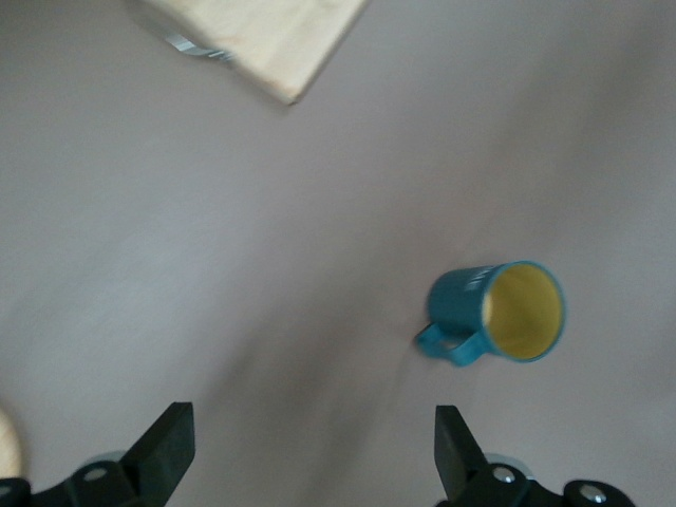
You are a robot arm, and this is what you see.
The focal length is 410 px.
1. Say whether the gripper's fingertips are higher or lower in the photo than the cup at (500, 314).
lower
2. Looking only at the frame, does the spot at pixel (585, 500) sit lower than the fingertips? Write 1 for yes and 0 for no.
1
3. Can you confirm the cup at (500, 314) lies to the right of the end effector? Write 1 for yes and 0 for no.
1
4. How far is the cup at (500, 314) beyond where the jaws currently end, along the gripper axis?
0.242 m
